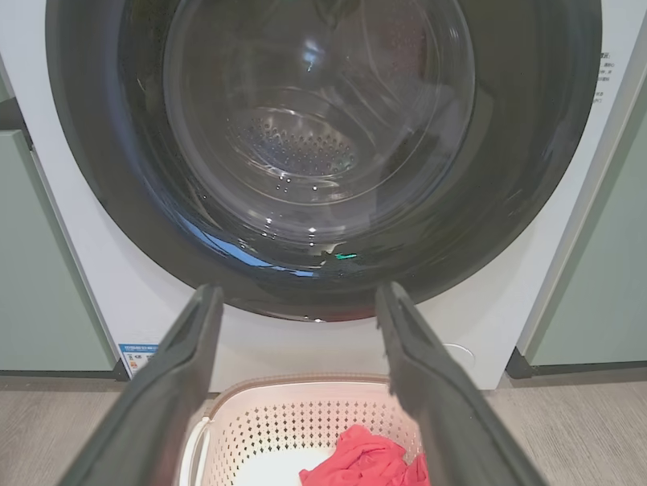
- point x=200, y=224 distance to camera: 44.0 cm
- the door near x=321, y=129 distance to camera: 42.6 cm
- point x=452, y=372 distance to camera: 7.6 cm
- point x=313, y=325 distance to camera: 55.5 cm
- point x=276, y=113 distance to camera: 41.5 cm
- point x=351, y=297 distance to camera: 47.1 cm
